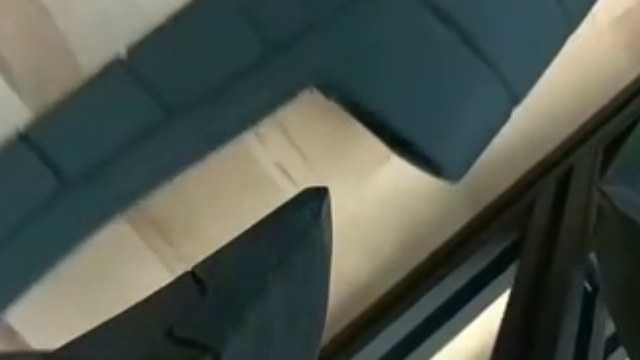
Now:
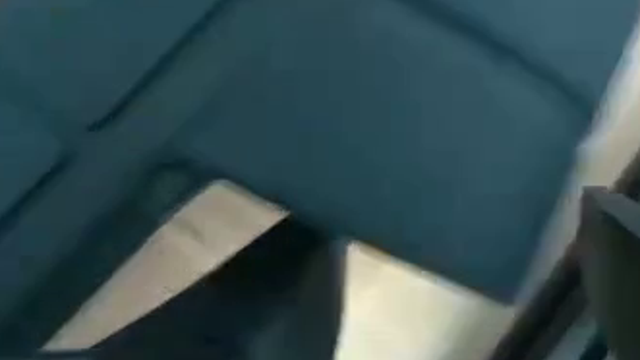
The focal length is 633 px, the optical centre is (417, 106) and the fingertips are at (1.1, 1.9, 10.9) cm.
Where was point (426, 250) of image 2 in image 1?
[419, 140]
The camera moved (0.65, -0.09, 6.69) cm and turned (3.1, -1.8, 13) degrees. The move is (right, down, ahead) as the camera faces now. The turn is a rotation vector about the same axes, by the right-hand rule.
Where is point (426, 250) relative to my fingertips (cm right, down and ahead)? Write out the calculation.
Match in image 1: (419, 140)
Lens distortion: small
Corrected for the turn = (419, 140) rotated by (-3.1, 1.8, -13) degrees = (450, 171)
Disparity in y = 171 - 250 = -79 px
Pixels from centre = 171 - 106 = 65 px
Depth = (focal length * move down - pixels from centre * move ahead) / disparity = (633 * (-0.09) - 65 * 6.69) / (-79) = (-56.97 - 434.85) / (-79) = -491.82 / (-79) = 6.2 cm
Right of the camera = (x - centre x) * depth / focal length = (426 - 417) * 6.2 / 633 = 0.1 cm
Down from the camera = (y - centre y) * depth / focal length = (250 - 106) * 6.2 / 633 = 1.4 cm
From the fingertips = (right, down, depth) - fingertips = (0.1, 1.4, 6.2) - (1.1, 1.9, 10.9) = (-1.0, -0.5, -4.7) cm
Between the fingers? no
